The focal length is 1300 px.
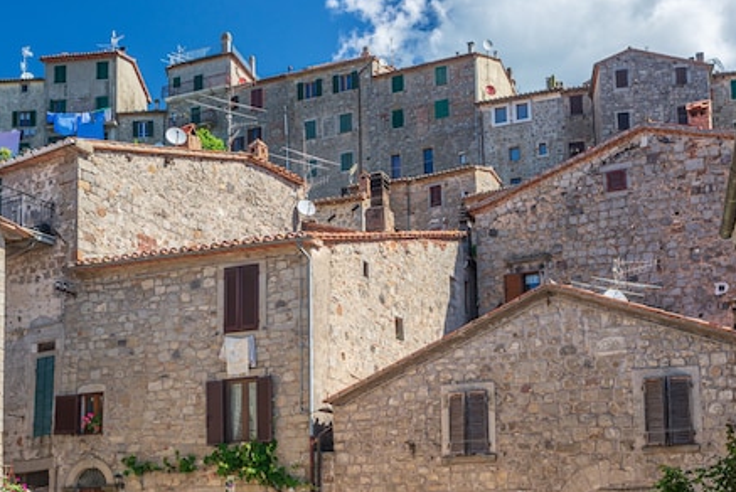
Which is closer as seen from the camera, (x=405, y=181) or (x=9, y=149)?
(x=405, y=181)

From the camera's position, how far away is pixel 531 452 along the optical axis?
2426 centimetres

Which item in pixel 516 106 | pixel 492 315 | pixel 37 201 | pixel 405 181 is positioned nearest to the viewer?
pixel 492 315

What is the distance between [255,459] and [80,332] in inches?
216

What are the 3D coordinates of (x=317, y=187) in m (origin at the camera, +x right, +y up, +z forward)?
(-2.25, 2.59, 57.67)

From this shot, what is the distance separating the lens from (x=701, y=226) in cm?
3085

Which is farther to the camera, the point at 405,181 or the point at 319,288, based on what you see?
the point at 405,181

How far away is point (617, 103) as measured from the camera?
5143 centimetres

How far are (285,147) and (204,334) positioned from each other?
31.9 meters

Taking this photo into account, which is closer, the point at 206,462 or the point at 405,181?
the point at 206,462

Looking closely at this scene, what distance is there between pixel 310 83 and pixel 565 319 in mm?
36532

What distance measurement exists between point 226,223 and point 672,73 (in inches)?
1009

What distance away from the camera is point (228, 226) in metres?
32.2

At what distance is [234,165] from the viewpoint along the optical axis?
32.7 meters

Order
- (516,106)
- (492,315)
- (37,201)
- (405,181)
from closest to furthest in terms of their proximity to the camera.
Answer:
1. (492,315)
2. (37,201)
3. (405,181)
4. (516,106)

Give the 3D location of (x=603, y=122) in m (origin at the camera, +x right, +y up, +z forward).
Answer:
(9.27, 4.87, 51.55)

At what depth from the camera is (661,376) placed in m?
23.8

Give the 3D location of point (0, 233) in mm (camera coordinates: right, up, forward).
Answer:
(-6724, 233, 23467)

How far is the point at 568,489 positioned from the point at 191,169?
1290 centimetres

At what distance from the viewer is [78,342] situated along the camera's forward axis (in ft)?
94.1

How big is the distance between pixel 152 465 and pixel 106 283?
4.31m

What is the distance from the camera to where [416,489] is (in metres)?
24.9

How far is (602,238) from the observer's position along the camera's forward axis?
31.9 m
